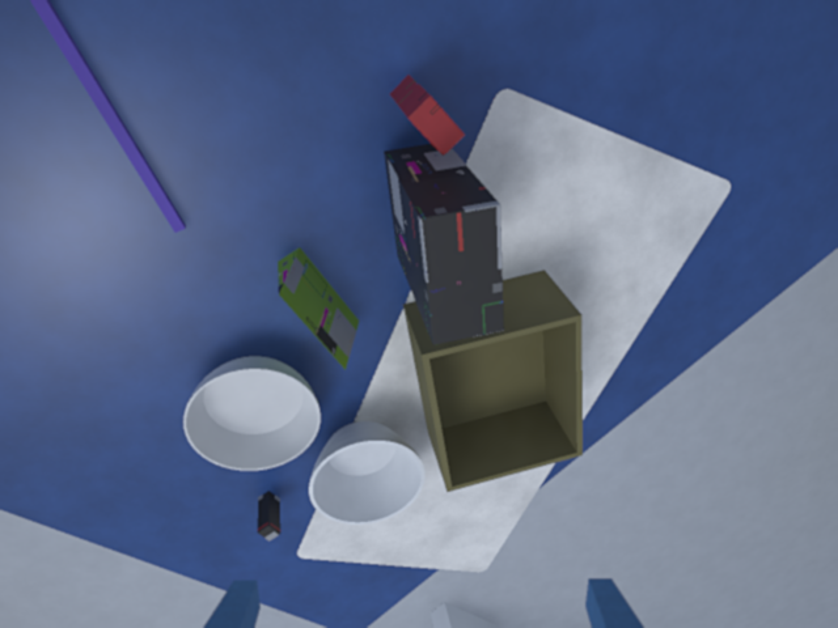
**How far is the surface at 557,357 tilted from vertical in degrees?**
Approximately 0 deg.

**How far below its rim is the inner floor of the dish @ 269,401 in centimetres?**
Approximately 3.8 centimetres.

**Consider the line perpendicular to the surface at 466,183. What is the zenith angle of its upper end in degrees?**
Approximately 90 deg.

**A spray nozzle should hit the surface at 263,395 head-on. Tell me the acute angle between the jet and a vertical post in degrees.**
Approximately 0 deg.

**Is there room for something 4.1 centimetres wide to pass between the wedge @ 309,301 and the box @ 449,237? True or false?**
True.

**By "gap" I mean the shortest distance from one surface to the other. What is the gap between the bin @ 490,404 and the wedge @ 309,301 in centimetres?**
Approximately 4.5 centimetres.

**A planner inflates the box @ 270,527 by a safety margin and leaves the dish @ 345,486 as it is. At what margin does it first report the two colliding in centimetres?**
Approximately 5.3 centimetres.

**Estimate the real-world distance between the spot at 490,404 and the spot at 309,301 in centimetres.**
Approximately 26.1 centimetres.

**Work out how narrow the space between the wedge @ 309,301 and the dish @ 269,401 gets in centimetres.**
Approximately 4.7 centimetres.

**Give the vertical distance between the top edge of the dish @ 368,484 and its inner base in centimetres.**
Approximately 5.1 centimetres.

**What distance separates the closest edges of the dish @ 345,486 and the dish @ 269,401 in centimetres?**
Approximately 1.8 centimetres.

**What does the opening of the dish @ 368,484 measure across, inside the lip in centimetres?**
Approximately 11.6 centimetres.

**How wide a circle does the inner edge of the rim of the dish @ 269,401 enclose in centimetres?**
Approximately 12.3 centimetres.

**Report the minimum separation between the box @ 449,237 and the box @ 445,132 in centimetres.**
Approximately 1.4 centimetres.

